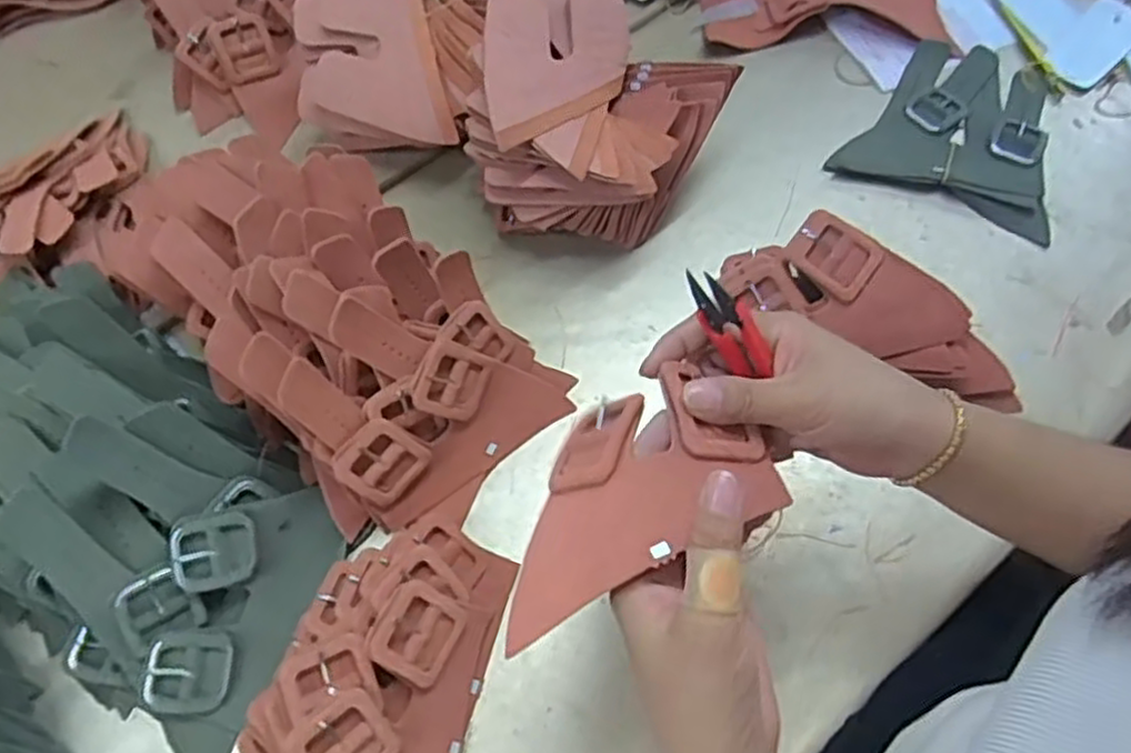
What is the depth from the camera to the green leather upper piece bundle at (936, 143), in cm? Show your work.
Opposite edges: (825, 161), (1051, 240)
True size across the view ~ 20.7 cm
Size in pixels = sqrt((1051 - 825)**2 + (240 - 161)**2) = 239 px
Focal length ~ 790 px
Distance = focal length * true size / size in pixels = 790 * 20.7 / 239 = 68.4 cm
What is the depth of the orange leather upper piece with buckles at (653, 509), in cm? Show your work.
Opposite edges: (504, 651), (790, 495)
True size across the view ~ 14.6 cm
Size in pixels = sqrt((790 - 504)**2 + (651 - 495)**2) = 326 px
Distance = focal length * true size / size in pixels = 790 * 14.6 / 326 = 35.4 cm
